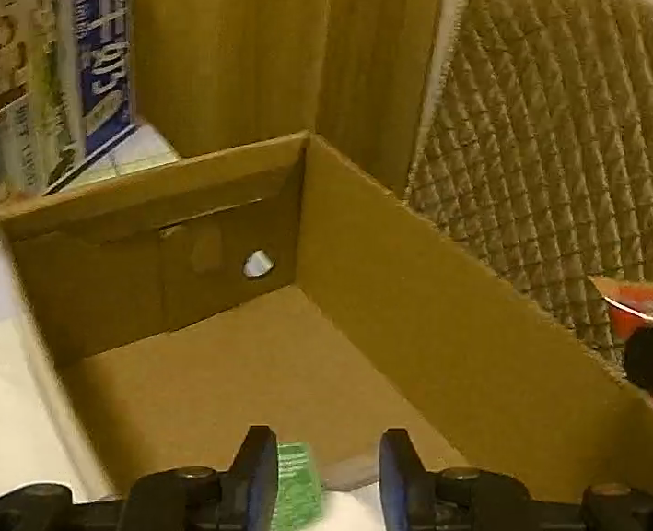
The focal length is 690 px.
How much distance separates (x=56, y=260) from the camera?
390mm

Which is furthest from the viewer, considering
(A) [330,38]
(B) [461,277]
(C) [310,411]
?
(A) [330,38]

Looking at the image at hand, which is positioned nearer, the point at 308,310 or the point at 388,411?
the point at 388,411

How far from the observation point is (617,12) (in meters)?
0.675

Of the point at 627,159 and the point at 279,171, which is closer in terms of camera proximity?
the point at 279,171

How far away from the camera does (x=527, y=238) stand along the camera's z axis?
83.6 cm

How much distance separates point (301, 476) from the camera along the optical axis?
0.326 metres

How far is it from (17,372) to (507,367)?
31.6cm

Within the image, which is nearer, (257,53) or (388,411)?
(388,411)

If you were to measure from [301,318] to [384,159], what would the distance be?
1.991 ft

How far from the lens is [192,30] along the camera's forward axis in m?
0.738

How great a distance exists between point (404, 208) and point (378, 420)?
14.0 centimetres

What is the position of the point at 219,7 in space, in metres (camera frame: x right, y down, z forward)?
(-0.122, -0.293, 0.741)

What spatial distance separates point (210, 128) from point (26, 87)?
1.087 feet

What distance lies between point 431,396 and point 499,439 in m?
0.060

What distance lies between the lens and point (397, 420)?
439 mm

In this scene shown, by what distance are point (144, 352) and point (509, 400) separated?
0.804ft

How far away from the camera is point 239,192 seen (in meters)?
0.443

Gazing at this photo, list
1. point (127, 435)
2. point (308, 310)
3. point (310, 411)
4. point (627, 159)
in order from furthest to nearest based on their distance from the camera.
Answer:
point (627, 159) > point (308, 310) > point (310, 411) > point (127, 435)

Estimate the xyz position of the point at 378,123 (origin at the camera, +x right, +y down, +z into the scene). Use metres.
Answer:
(0.078, -0.212, 1.011)

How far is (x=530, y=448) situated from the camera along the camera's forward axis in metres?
0.362

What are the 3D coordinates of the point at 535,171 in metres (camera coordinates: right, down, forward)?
(0.253, -0.114, 0.806)

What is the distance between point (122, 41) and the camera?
63.0 cm
